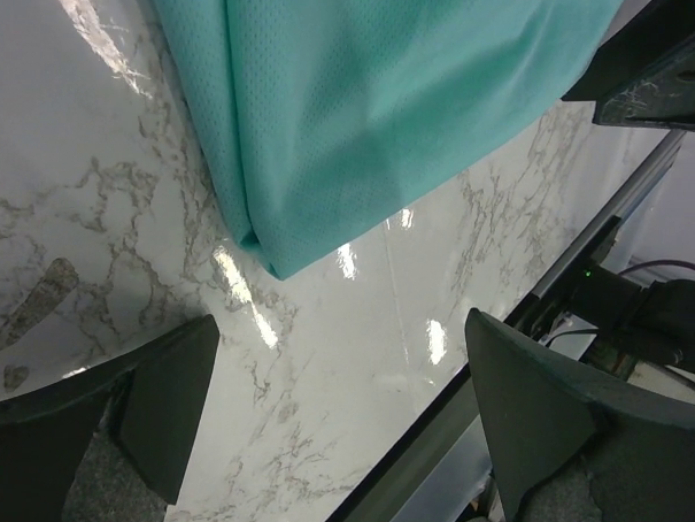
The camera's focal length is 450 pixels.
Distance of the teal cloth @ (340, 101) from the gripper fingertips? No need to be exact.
Approx. 3 inches.

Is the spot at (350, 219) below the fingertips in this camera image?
No.

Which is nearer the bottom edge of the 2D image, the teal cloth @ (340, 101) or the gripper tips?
The gripper tips.

